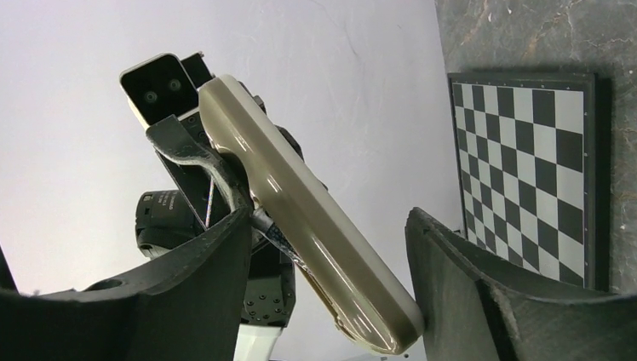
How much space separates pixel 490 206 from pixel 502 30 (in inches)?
9.34

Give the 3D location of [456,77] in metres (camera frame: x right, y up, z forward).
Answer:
(0.209, 0.156, 0.542)

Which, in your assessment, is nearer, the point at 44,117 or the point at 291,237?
the point at 291,237

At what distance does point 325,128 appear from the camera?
73.6 centimetres

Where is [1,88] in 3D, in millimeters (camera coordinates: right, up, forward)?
(-601, 174, 716)

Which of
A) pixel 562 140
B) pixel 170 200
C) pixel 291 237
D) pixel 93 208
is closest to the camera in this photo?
pixel 291 237

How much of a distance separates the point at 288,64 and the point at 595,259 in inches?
22.83

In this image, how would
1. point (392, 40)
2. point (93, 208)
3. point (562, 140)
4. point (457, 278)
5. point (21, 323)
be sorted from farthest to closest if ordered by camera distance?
point (93, 208) > point (392, 40) > point (562, 140) > point (457, 278) > point (21, 323)

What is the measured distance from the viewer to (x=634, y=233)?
294 mm

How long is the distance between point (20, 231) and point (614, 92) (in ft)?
3.236

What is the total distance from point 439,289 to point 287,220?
6.0cm

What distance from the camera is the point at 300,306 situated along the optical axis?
798 mm

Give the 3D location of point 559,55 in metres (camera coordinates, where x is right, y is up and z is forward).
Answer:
(0.231, 0.119, 0.338)

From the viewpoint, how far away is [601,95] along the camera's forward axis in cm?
28.2

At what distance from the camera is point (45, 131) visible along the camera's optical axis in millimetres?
732

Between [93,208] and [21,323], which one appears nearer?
[21,323]

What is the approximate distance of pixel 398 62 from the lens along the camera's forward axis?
713mm

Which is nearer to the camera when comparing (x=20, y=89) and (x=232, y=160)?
(x=232, y=160)

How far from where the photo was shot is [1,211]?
2.493ft

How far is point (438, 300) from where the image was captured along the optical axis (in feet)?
0.340

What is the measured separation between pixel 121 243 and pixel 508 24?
31.08 inches

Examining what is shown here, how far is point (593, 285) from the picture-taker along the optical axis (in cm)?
32.9

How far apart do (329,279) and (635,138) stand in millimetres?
290
